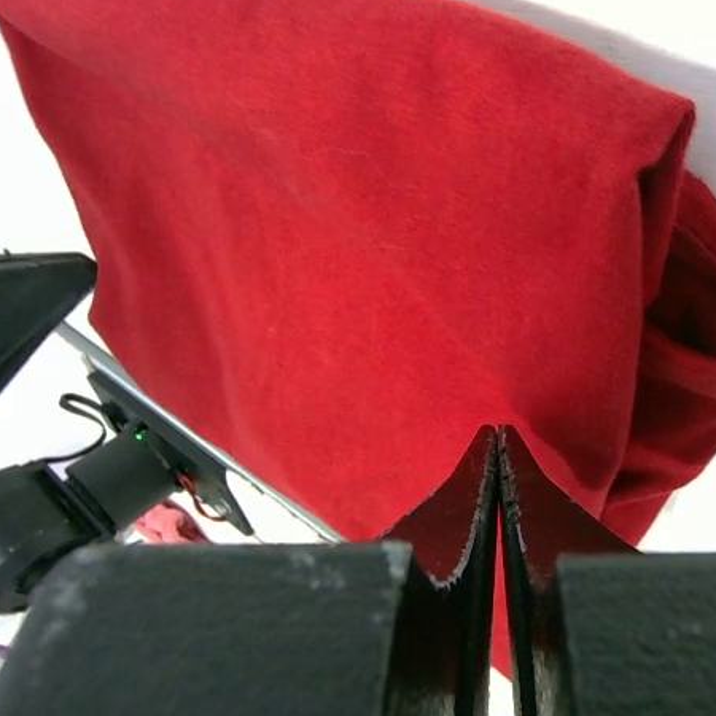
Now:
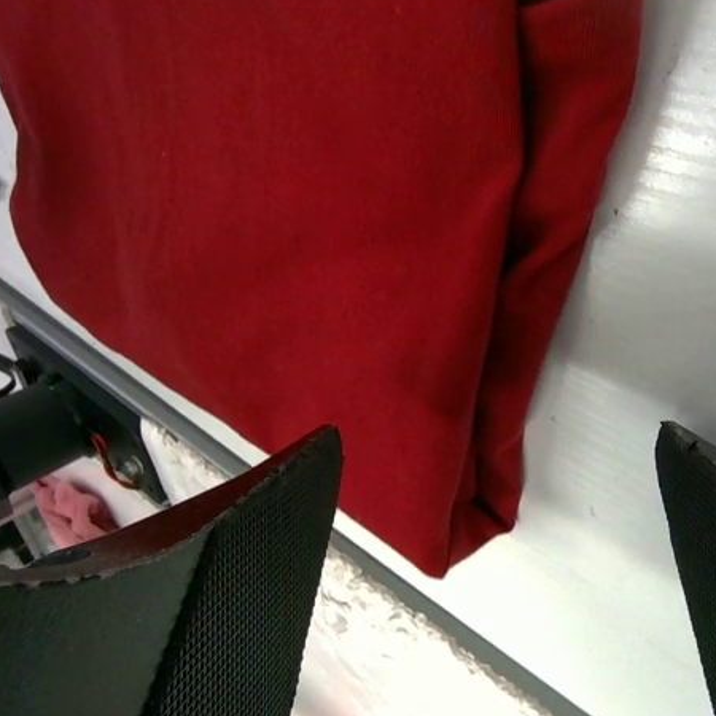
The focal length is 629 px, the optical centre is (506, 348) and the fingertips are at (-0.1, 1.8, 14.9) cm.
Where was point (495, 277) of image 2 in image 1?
[603, 500]
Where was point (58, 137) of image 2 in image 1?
[153, 272]
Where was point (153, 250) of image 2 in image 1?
[260, 395]
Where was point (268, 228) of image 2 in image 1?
[378, 407]
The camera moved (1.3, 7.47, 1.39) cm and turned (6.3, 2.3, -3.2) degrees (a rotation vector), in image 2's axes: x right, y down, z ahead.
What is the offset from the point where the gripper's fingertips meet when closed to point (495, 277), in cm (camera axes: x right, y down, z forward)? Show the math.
Match in image 1: (603, 500)
Lens distortion: small
Corrected for the turn = (603, 500) rotated by (-6.3, -2.3, 3.2) degrees = (569, 579)
Parallax in y = 579 − 277 = 302 px
Pixels from centre = 579 − 348 = 231 px
Depth = (focal length × move down − pixels from centre × move ahead) ÷ parallax = (629 × 7.47 − 231 × 1.39) ÷ 302 = (4698.63 − 321.09) ÷ 302 = 4377.54 ÷ 302 = 14.5 cm
Right of the camera = (x − centre x) × depth ÷ focal length = (495 − 506) × 14.5 ÷ 629 = -0.3 cm
Down from the camera = (y − centre y) × depth ÷ focal length = (277 − 348) × 14.5 ÷ 629 = -1.6 cm
From the fingertips = (right, down, depth) − fingertips = (-0.3, -1.6, 14.5) − (-0.1, 1.8, 14.9) = (-0.2, -3.4, -0.4) cm
Would closing now pinch that exact spot? no
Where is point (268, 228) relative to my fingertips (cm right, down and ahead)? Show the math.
Match in image 1: (378, 407)
Lens distortion: small
Corrected for the turn = (378, 407) rotated by (-6.3, -2.3, 3.2) degrees = (344, 470)
Parallax in y = 470 − 228 = 242 px
Pixels from centre = 470 − 348 = 122 px
Depth = (focal length × move down − pixels from centre × move ahead) ÷ parallax = (629 × 7.47 − 122 × 1.39) ÷ 242 = (4698.63 − 169.58) ÷ 242 = 4529.05 ÷ 242 = 18.7 cm
Right of the camera = (x − centre x) × depth ÷ focal length = (268 − 506) × 18.7 ÷ 629 = -7.1 cm
Down from the camera = (y − centre y) × depth ÷ focal length = (228 − 348) × 18.7 ÷ 629 = -3.6 cm
From the fingertips = (right, down, depth) − fingertips = (-7.1, -3.6, 18.7) − (-0.1, 1.8, 14.9) = (-7.0, -5.4, 3.8) cm
Would closing now pinch that exact spot? no
